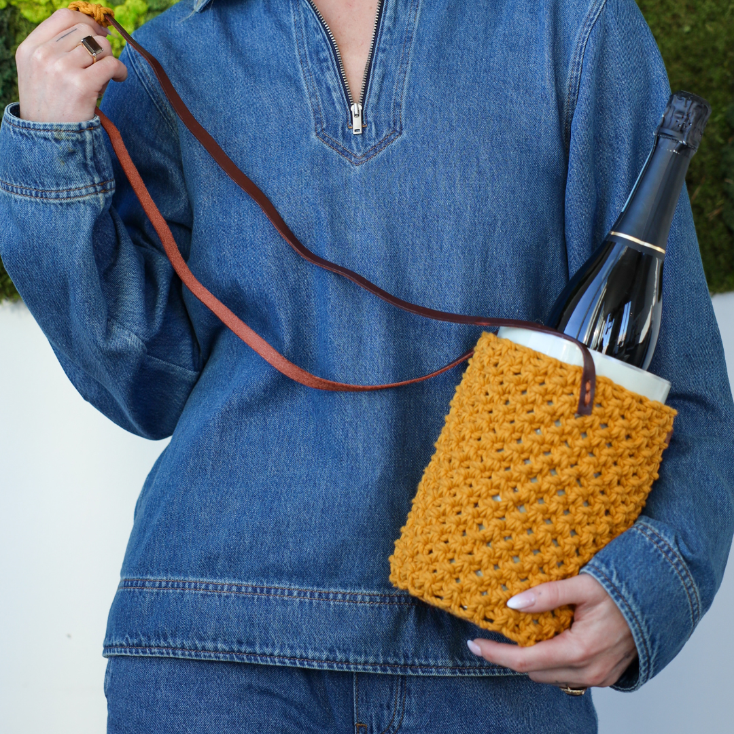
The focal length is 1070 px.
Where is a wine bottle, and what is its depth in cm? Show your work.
Pixel: (635, 249)
Endpoints: (596, 348), (693, 95)
Span in the image = sqrt((693 - 596)^2 + (348 - 95)^2) = 271 px
True span ≈ 21.9 cm
Depth = focal length * true span / span in the image = 1070 * 21.9 / 271 = 86.5 cm
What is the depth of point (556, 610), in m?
0.815
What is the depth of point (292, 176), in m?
0.973
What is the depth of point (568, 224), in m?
0.960
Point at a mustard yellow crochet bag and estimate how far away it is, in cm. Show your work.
Pixel: (524, 487)
Endpoints: (442, 608), (601, 377)
Span in the image = sqrt((601 - 442)^2 + (608 - 377)^2) = 280 px
True span ≈ 21.1 cm
Depth = focal length * true span / span in the image = 1070 * 21.1 / 280 = 80.6 cm
